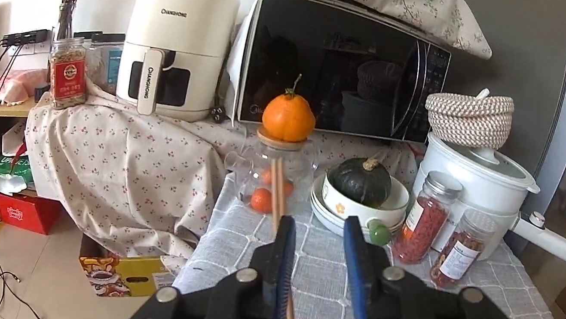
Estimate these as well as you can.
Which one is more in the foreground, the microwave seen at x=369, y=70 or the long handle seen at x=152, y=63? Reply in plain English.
I'd say the long handle.
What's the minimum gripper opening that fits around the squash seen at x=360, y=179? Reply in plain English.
roughly 98 millimetres
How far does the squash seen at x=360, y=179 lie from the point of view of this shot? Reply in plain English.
Depth: 413 millimetres.
